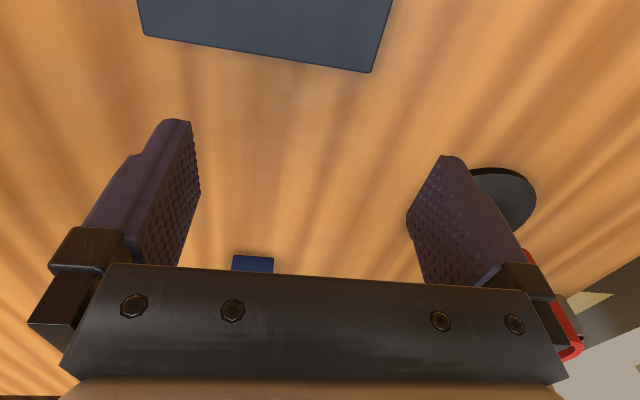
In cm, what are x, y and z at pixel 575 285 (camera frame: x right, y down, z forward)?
(34.5, 11.5, 42.0)

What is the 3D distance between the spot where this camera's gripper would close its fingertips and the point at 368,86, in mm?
103

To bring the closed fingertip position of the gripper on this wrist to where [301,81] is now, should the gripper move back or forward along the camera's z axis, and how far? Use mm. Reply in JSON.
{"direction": "forward", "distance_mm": 70}

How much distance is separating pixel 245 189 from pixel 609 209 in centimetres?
35.0

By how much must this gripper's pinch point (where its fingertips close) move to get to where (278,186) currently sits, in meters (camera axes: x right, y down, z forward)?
(-0.034, -0.001, 0.138)

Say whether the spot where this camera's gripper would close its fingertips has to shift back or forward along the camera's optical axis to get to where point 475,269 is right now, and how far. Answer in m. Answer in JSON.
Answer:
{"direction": "back", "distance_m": 0.036}

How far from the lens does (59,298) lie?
63mm

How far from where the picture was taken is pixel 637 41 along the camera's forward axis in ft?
0.62

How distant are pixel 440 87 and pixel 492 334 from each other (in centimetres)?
18.0

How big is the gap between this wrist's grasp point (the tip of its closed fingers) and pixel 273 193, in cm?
14.9

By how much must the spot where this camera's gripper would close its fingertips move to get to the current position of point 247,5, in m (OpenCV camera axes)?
(-0.035, -0.090, 0.029)

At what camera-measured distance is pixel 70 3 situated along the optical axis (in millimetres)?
166

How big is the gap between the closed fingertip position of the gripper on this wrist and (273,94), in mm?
101

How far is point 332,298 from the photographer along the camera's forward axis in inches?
2.58

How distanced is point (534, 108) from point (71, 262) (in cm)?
26.8

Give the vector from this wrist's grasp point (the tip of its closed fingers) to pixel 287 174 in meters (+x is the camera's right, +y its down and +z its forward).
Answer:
(-0.025, -0.011, 0.128)

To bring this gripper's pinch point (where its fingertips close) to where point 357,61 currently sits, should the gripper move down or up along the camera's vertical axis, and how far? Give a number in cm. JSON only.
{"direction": "up", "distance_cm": 7.1}

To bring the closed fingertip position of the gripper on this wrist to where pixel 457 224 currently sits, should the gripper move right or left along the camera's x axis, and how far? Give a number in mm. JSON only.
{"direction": "right", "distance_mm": 49}

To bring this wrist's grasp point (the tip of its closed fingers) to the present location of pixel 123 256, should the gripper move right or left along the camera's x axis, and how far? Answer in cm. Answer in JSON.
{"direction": "left", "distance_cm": 4.5}

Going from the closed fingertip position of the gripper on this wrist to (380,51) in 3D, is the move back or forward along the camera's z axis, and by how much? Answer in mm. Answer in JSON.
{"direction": "forward", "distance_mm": 58}
